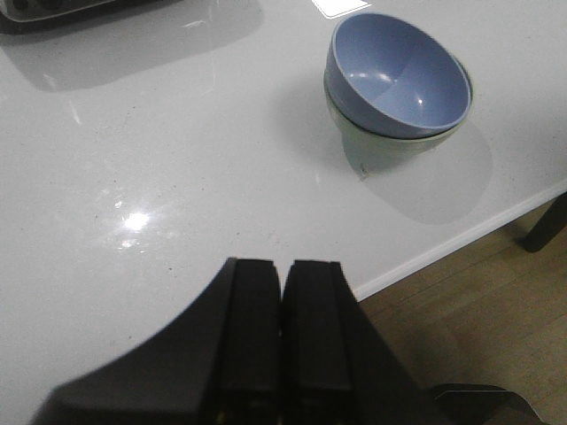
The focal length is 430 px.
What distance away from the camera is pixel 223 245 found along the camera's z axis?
371mm

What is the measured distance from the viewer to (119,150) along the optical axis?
0.42 m

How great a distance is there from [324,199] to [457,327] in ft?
2.79

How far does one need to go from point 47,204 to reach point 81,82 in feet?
0.49

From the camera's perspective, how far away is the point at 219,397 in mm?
71

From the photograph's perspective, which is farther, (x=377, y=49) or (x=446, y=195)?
(x=377, y=49)

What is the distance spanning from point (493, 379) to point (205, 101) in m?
0.96

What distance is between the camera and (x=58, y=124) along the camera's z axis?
0.44 meters

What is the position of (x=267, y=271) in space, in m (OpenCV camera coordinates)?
(-0.004, 0.020, 0.108)

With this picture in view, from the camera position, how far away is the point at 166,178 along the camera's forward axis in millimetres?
405

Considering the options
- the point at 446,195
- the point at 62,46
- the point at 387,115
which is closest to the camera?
the point at 387,115

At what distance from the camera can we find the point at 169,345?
75 mm

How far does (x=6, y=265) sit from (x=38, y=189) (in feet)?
0.24

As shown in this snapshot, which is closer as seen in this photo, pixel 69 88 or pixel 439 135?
pixel 439 135

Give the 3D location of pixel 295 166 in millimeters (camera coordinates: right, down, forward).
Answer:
(11, -25, 411)

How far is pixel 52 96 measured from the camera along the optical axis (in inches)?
17.95

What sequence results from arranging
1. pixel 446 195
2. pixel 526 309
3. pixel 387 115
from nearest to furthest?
pixel 387 115, pixel 446 195, pixel 526 309

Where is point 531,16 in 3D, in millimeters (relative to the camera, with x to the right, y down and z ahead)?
(294, -211, 522)

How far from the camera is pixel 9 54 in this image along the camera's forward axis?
1.601ft

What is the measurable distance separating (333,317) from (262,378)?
0.02 m

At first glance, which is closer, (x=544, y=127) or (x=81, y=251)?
(x=81, y=251)

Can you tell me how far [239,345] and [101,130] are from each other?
1.323ft

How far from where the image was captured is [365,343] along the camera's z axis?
0.268 ft
